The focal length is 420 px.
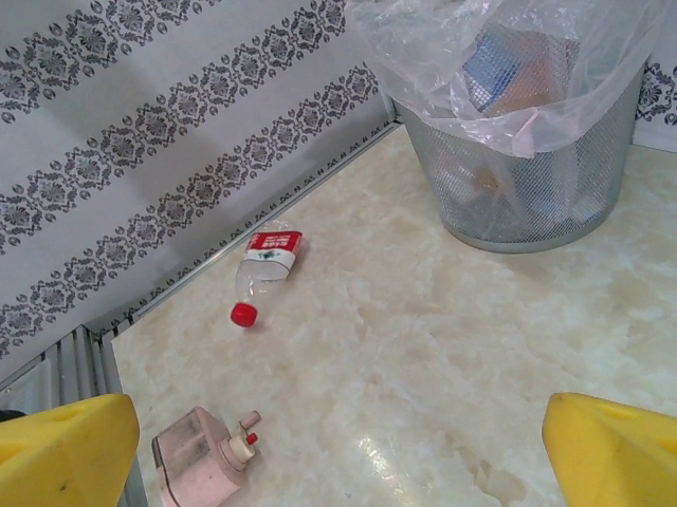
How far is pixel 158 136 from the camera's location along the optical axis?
0.654 m

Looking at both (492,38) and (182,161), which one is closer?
(492,38)

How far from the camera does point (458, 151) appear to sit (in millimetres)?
395

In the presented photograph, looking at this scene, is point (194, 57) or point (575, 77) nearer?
point (575, 77)

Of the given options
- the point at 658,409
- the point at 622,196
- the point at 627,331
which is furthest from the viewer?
the point at 622,196

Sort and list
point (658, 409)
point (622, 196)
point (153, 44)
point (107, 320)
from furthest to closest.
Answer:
point (107, 320) > point (153, 44) > point (622, 196) > point (658, 409)

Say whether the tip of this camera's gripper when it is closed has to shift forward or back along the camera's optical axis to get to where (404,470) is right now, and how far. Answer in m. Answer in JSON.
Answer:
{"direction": "forward", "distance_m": 0.266}

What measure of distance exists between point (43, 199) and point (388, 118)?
636 mm

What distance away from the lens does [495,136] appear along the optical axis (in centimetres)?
34.4

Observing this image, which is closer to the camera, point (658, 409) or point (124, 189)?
point (658, 409)

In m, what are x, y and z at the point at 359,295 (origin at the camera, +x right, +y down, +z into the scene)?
(0.025, 0.046, 0.521)

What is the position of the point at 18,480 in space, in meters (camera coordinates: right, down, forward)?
(-0.047, 0.033, 0.061)

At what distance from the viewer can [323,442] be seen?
40.5cm

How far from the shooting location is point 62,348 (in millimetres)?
687

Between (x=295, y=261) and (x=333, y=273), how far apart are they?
0.076 m

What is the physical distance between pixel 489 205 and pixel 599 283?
0.132 metres

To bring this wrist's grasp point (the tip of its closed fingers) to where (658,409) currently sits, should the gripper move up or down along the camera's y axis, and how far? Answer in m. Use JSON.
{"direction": "down", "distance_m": 0.083}

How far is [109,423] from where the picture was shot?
83 millimetres

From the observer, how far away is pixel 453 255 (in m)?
0.508

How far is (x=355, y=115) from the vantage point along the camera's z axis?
2.724 feet

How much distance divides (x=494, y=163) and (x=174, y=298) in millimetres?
518

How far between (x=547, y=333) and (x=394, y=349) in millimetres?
152

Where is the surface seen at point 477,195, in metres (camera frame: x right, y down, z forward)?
(0.145, -0.065, 0.434)

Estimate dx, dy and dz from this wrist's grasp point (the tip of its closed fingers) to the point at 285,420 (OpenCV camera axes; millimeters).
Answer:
(-57, 137, 345)

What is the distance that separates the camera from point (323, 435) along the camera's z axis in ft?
1.344

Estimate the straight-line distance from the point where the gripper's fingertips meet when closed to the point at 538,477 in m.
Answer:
0.306

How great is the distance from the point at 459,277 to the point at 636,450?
42.5cm
